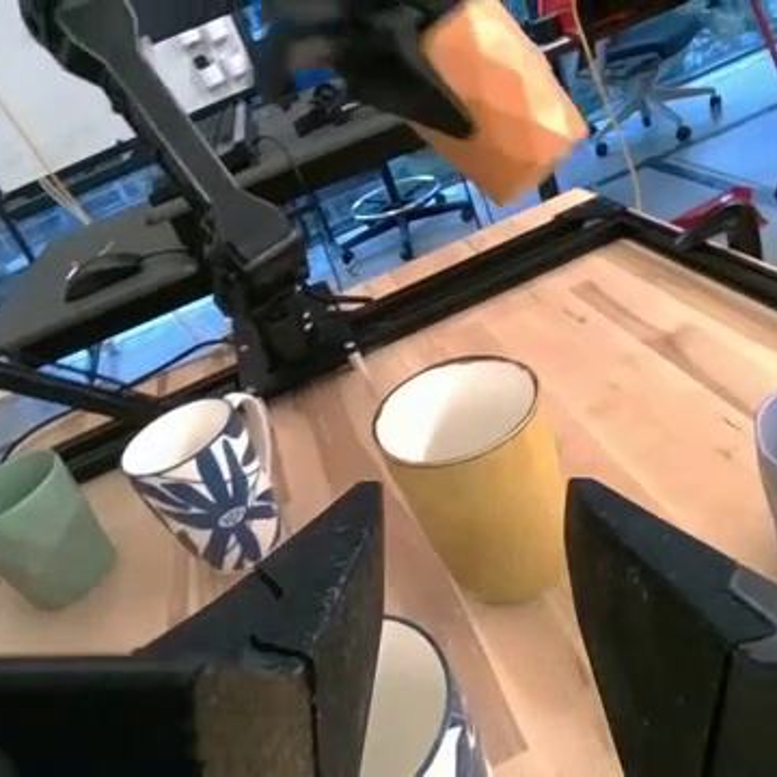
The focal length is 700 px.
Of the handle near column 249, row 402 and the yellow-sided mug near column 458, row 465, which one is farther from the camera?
Farther: the handle
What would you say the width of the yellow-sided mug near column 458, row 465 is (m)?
Something like 0.081 metres.
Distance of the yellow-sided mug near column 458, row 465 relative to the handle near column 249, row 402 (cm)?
Around 24.0 centimetres.
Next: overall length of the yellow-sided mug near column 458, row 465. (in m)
I make the yellow-sided mug near column 458, row 465 about 0.142 metres.
